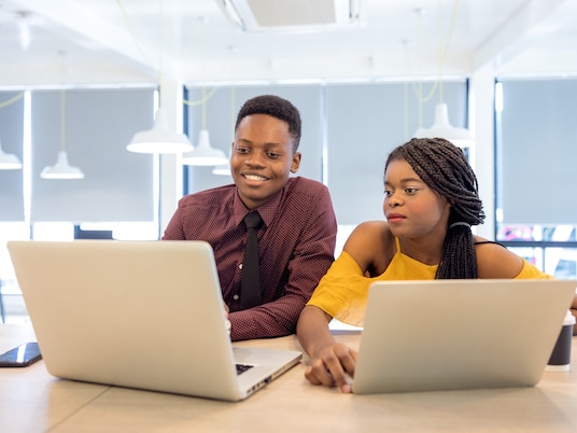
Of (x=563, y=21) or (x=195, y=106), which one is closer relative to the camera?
(x=563, y=21)

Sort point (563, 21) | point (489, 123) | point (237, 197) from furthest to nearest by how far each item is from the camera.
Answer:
point (489, 123)
point (563, 21)
point (237, 197)

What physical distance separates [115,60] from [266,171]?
4.94 metres

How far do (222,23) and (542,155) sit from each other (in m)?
3.64

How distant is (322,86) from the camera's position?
6.47 meters

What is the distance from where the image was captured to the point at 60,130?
6.79 m

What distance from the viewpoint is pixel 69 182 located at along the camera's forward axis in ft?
22.1

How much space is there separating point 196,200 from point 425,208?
2.75 feet

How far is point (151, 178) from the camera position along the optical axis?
664cm

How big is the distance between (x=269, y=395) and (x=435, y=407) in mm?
285

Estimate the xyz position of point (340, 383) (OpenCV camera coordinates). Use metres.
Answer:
(0.09, 0.30, 1.02)

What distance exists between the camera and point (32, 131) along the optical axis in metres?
6.86

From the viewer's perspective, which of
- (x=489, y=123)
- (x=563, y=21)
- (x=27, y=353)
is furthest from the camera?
(x=489, y=123)

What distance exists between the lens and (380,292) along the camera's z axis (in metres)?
0.87

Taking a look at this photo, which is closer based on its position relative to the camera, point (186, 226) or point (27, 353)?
point (27, 353)

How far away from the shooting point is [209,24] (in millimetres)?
5096

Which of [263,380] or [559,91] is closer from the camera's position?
[263,380]

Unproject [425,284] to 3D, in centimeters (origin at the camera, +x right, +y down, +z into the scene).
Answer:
(22, 11, 88)

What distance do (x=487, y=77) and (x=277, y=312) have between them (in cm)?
537

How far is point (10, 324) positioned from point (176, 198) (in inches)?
191

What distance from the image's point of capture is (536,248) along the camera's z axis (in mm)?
6216

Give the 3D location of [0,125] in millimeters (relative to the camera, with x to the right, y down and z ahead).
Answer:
(-3476, -1099, 6910)

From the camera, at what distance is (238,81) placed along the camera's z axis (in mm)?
6523
